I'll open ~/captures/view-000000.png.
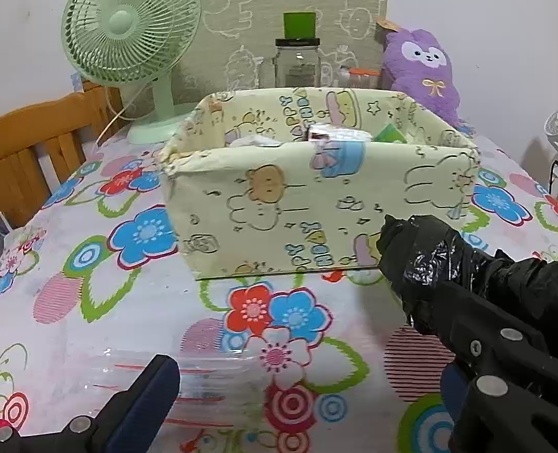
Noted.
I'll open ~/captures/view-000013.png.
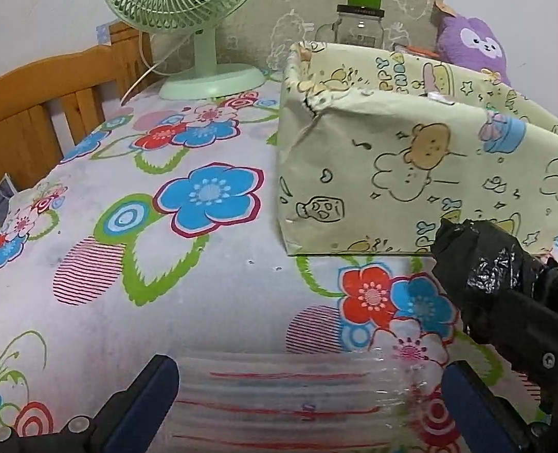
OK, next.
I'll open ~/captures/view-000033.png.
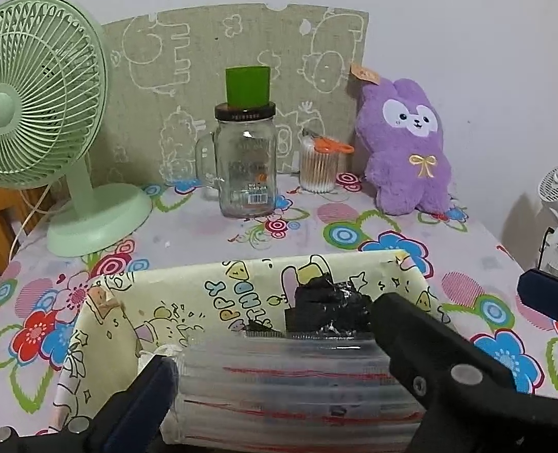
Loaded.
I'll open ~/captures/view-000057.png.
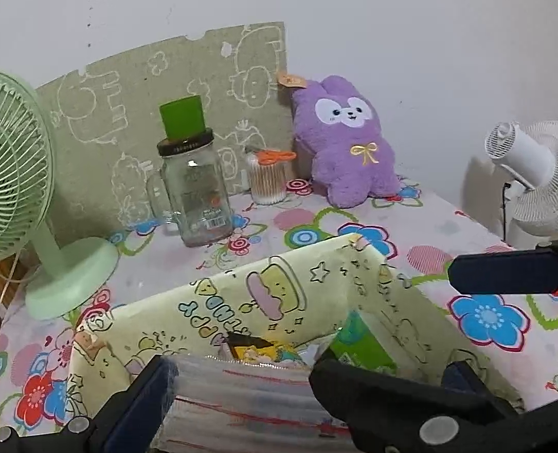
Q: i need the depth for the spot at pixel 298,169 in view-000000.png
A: approximately 167 millimetres
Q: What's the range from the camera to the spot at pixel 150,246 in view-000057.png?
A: approximately 433 millimetres
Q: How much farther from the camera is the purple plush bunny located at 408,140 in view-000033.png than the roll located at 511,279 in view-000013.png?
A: 302 millimetres
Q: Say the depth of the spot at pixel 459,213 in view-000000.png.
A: approximately 190 millimetres
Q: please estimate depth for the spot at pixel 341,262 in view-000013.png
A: approximately 180 millimetres
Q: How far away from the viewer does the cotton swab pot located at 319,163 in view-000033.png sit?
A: approximately 446 millimetres
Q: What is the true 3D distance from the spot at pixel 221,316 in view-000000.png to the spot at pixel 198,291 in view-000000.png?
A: approximately 30 millimetres
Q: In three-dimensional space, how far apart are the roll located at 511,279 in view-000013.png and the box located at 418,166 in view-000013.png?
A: approximately 65 millimetres
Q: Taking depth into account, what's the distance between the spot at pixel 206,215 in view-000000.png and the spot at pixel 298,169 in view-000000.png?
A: approximately 59 millimetres
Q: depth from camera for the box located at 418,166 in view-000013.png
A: approximately 134 millimetres
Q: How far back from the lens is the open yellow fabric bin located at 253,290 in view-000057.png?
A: approximately 192 millimetres
